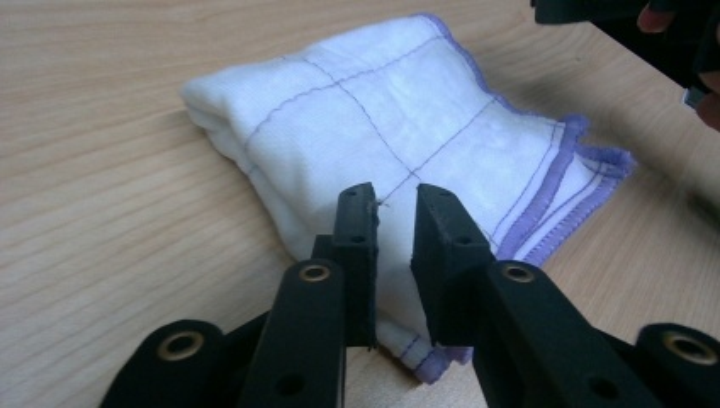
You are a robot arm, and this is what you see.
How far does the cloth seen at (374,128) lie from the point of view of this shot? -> 132 millimetres.
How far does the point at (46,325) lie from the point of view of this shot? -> 94 millimetres.
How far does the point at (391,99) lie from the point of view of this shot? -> 153 millimetres.
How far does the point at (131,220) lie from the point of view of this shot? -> 116 millimetres.
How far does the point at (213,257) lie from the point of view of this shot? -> 117 millimetres.
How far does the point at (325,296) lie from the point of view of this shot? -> 62 millimetres.
